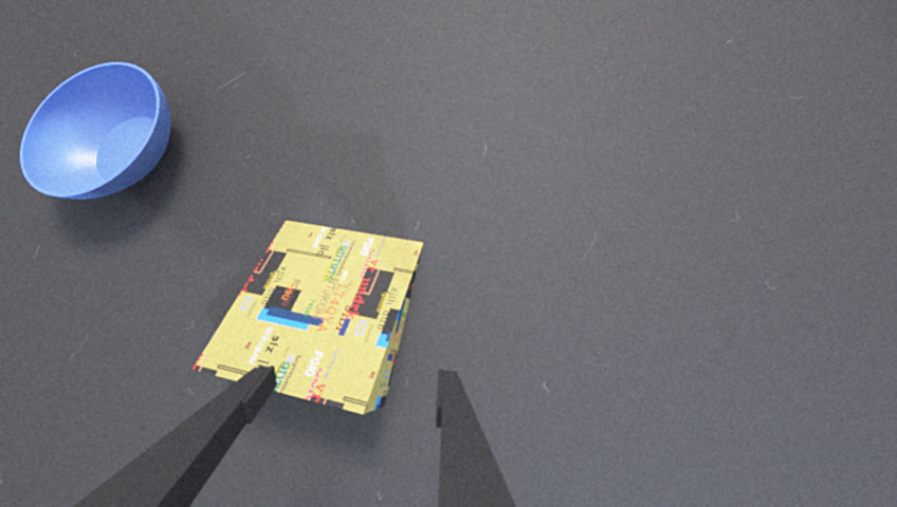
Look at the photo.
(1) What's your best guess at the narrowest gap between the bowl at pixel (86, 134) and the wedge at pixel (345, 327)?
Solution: 0.090 metres.
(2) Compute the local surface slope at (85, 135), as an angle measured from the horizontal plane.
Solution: 40 deg.
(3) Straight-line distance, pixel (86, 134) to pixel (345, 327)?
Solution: 0.244 metres.
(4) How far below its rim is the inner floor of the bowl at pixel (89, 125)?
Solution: 0.026 metres.
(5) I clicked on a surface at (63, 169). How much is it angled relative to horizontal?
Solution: 47 deg.
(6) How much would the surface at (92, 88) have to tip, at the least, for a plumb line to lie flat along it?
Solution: 28 deg.
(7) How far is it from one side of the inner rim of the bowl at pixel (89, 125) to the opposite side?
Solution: 0.092 metres.
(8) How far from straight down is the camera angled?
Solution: 18 deg.
